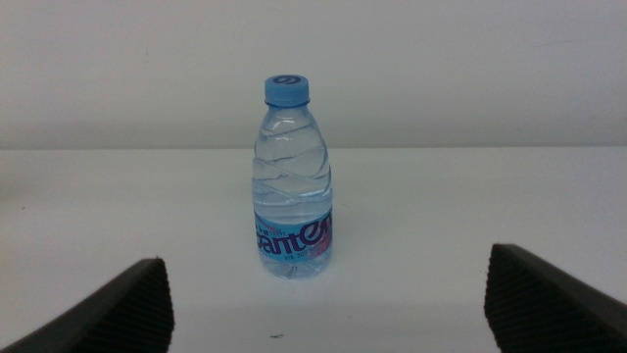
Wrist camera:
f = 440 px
distance from the spot at 74,336 to the spot at 61,24?
(a) 268.3 centimeters (b) 58.2 centimeters (c) 125.0 centimeters (d) 27.1 centimeters
b

I want the one farther from the camera, the spot at 138,226 or the spot at 61,24.
(a) the spot at 138,226 (b) the spot at 61,24
b

Taking depth into account, what's the distance between the spot at 77,322 and the spot at 27,245?
(a) 39.0 centimeters (b) 21.7 centimeters (c) 12.1 centimeters
a

Which is closer to where the photo was taken from, the spot at 77,322 or the spot at 112,51?
(a) the spot at 77,322 (b) the spot at 112,51
a

